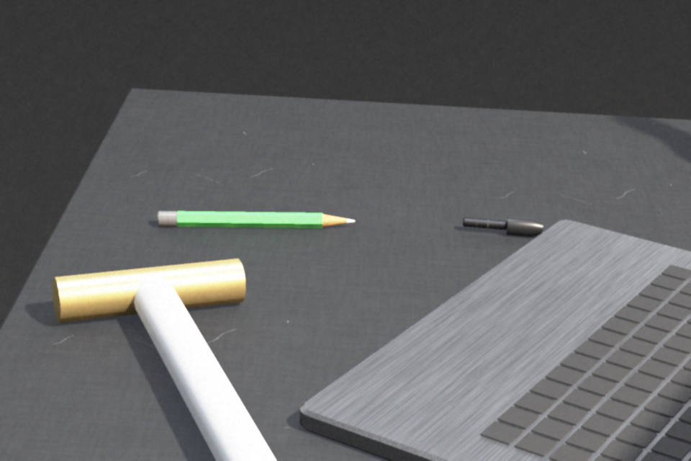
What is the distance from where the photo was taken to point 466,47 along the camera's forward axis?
153.66 inches

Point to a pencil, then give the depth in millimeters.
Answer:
(247, 220), 1036 millimeters

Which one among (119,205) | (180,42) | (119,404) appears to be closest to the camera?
(119,404)

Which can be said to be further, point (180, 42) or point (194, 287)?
point (180, 42)

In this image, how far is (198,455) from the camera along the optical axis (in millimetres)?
770

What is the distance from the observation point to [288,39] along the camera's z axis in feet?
12.752

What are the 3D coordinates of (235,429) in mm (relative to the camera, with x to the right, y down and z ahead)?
(-53, 96, 745)

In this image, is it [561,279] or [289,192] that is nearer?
[561,279]

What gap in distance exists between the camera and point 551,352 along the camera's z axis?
0.865m

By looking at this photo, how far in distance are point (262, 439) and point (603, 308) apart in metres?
0.268

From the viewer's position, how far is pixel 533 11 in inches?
168.03

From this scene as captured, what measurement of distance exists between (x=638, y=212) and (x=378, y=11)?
313.7 cm

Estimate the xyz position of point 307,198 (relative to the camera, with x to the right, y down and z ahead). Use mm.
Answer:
(-27, -23, 1096)

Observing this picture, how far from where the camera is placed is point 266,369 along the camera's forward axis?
2.811 feet

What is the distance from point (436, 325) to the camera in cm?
89.0

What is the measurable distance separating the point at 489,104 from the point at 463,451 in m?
2.757

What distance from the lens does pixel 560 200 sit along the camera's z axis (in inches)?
43.90

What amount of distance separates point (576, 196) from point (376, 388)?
1.178ft
